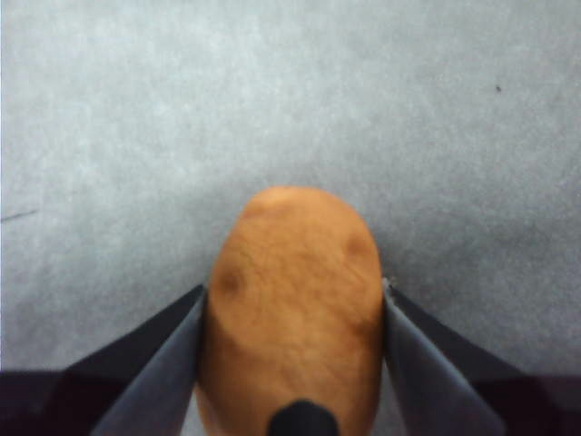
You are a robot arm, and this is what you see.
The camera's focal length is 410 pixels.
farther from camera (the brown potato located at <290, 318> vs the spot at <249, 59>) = the spot at <249, 59>
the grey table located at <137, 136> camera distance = 210 millimetres
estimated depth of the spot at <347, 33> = 230 millimetres
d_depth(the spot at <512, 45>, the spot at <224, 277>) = 106 millimetres
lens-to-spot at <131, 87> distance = 224 millimetres
